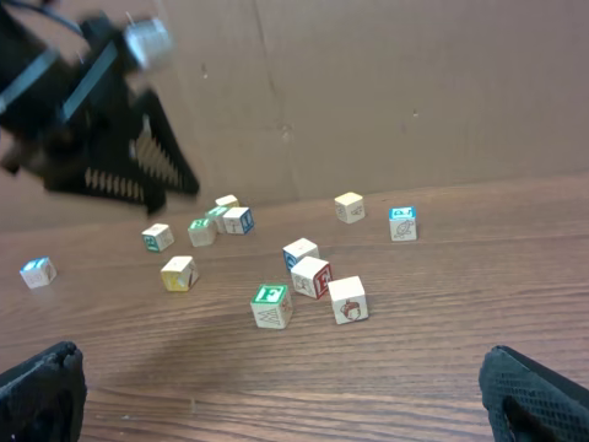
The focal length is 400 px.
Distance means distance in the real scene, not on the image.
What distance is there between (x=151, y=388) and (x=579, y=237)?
1.490 feet

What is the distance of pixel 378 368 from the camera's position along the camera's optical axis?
32.0 centimetres

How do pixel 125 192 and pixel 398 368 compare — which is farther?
pixel 398 368

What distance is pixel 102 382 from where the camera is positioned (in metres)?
0.369

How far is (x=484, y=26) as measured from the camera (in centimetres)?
49.8

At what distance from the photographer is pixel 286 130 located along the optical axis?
60.9cm

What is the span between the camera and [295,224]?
584 mm

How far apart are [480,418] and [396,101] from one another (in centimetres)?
41.9

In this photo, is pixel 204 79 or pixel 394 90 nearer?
pixel 394 90

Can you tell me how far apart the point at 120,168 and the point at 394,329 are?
10.24 inches

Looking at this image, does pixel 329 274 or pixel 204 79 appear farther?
pixel 204 79

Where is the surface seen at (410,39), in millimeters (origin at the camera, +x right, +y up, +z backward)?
(152, 238, -520)

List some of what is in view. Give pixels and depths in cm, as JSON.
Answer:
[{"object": "cardboard wall", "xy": [455, 86], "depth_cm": 53.6}]

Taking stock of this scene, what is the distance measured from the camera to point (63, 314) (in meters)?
0.488

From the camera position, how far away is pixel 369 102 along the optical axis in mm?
566

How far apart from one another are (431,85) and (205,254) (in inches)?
15.27

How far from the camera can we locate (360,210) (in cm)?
54.9

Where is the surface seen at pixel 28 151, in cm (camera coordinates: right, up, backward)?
(-15.0, 3.9, -22.2)
